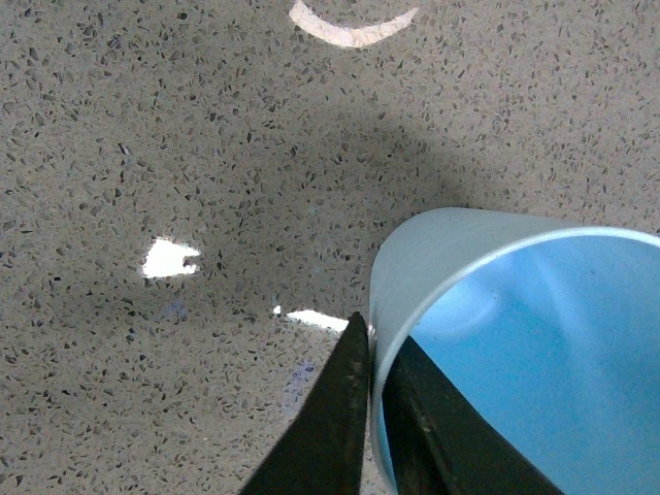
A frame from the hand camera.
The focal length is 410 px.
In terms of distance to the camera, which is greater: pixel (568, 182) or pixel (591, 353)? Pixel (568, 182).
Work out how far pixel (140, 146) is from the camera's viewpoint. 131 millimetres.
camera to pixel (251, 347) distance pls 150 millimetres.
